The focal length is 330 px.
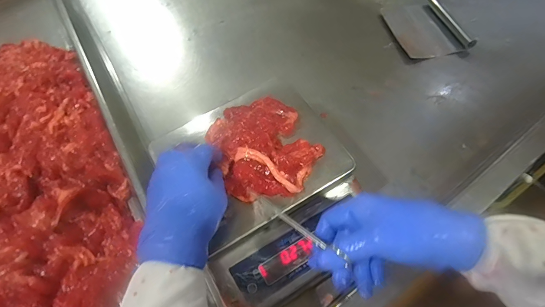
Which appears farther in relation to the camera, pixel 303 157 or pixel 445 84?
pixel 445 84

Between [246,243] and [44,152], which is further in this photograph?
[44,152]

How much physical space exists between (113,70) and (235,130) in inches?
15.80

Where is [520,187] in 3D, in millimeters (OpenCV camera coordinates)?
(627, 85, 858)

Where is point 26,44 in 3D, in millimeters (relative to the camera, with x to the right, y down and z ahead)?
(-536, -237, 706)

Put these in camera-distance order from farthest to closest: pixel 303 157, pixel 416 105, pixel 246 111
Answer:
pixel 416 105, pixel 246 111, pixel 303 157

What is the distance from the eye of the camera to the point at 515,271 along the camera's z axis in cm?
27.5

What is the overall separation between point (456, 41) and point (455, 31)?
2.2cm

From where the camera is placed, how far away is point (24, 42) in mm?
710

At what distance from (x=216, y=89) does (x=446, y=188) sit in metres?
0.464

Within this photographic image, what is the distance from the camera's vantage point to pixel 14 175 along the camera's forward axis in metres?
0.508

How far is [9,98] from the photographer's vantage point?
1.863 feet

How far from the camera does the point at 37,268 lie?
1.480ft

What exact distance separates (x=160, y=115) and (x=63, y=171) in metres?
0.196

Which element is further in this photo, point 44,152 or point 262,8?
point 262,8

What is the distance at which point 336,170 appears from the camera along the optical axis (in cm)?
41.5

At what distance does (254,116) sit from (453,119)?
37.0 cm

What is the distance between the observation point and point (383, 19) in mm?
715

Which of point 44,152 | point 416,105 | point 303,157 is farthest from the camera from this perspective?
point 416,105

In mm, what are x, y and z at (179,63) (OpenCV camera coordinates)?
(-203, -195, 712)

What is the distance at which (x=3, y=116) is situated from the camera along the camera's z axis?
1.813 ft

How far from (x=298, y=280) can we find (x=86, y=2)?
31.14 inches

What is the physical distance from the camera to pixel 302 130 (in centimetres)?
45.1
